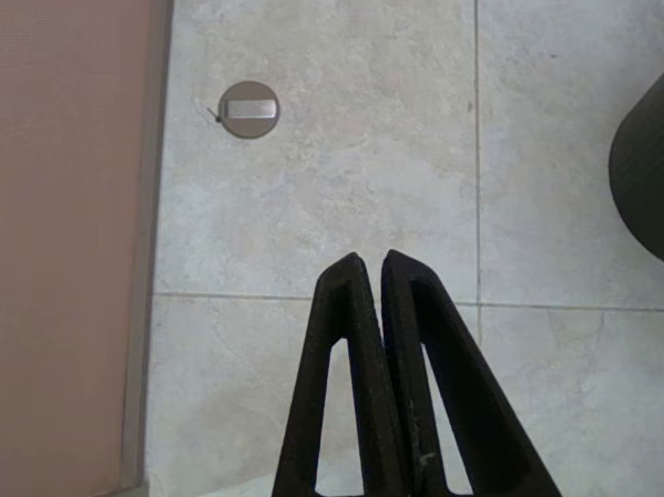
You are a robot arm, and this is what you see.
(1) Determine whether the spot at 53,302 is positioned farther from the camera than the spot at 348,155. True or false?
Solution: false
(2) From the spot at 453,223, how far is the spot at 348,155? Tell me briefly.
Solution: Around 124 mm.
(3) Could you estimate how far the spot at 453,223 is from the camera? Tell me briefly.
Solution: About 714 mm from the camera.
